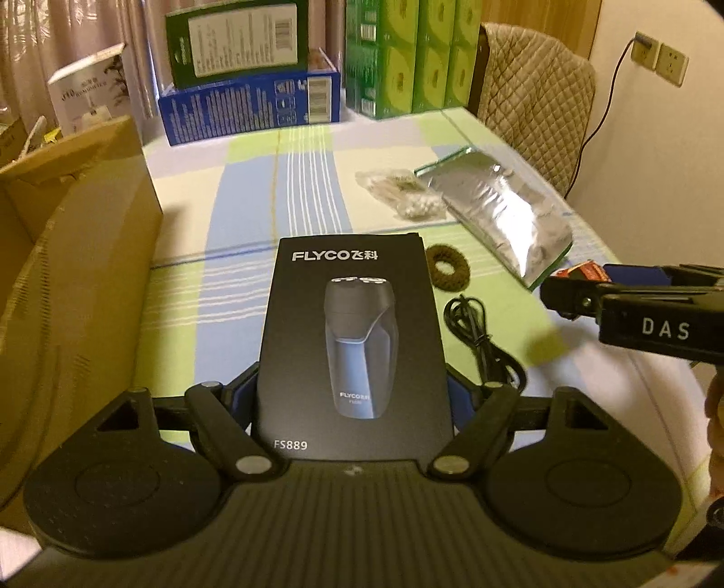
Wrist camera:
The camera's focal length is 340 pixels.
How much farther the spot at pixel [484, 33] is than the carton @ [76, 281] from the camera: 36.2 cm.
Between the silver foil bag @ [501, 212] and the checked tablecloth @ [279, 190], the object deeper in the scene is the checked tablecloth.
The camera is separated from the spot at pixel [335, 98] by 46.5 cm.
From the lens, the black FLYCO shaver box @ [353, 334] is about 14.1 cm away.
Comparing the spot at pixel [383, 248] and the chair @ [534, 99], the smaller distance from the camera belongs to the spot at pixel [383, 248].
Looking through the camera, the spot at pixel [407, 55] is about 44.8 cm away.
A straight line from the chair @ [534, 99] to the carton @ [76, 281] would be 89.6 cm long.
